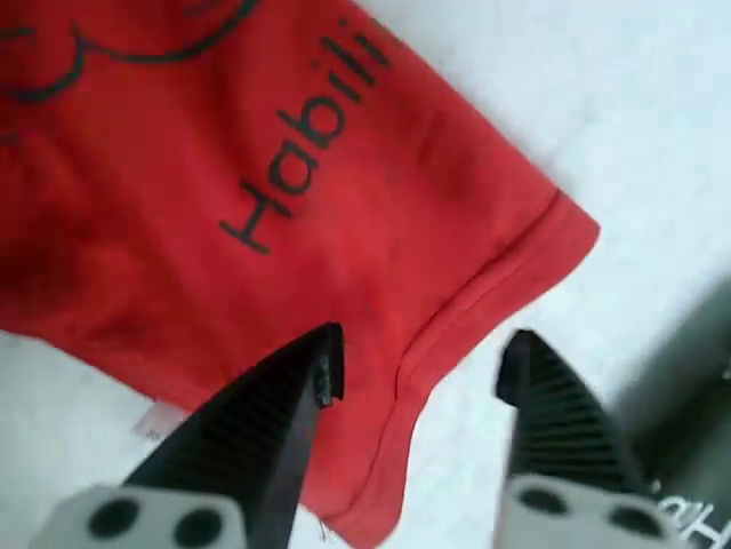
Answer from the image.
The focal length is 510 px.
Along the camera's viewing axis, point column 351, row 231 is 16.2 cm out.
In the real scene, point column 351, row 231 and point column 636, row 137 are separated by 9.1 cm, point to point.
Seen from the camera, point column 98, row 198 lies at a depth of 15.4 cm.
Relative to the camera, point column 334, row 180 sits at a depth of 15.6 cm.
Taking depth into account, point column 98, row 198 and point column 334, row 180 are 7.0 cm apart.
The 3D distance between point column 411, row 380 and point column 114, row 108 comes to 12.6 cm.
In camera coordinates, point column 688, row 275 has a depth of 17.3 cm.
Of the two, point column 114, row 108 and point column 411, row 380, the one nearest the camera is point column 114, row 108.
